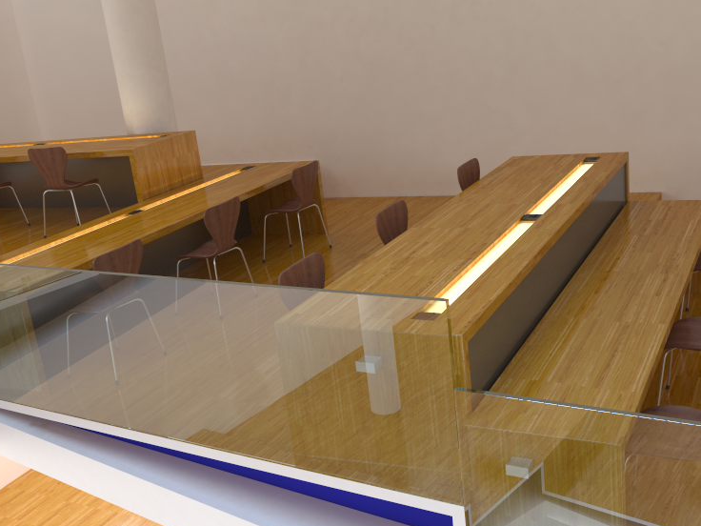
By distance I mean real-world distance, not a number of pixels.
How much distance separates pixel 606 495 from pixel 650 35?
490 centimetres

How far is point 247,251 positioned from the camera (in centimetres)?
675

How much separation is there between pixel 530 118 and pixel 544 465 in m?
4.93

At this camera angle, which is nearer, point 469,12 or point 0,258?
point 0,258

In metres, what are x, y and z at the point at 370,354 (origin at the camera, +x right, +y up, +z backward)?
(0.07, -0.33, -3.00)

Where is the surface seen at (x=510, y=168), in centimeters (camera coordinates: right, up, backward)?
(104, 61, -557)

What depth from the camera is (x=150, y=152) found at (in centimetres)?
617

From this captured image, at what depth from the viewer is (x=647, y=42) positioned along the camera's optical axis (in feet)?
21.9

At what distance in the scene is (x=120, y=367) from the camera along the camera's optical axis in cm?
376

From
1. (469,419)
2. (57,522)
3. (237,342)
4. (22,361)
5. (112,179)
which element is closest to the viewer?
(469,419)

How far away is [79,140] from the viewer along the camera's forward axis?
705cm

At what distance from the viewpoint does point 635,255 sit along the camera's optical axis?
179 inches

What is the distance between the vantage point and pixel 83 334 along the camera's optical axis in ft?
12.6

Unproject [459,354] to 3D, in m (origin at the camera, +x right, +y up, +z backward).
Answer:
(0.38, -0.32, -2.95)

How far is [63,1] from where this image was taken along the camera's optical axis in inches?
358

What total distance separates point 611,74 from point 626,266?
2972 mm

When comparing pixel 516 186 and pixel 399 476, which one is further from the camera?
pixel 516 186

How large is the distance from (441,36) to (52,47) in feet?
15.1

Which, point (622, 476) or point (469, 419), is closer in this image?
point (622, 476)

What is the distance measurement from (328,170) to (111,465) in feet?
15.7

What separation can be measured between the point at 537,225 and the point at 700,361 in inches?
50.4

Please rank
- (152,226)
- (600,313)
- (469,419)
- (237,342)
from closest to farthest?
(469,419)
(237,342)
(600,313)
(152,226)

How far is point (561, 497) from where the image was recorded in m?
2.77
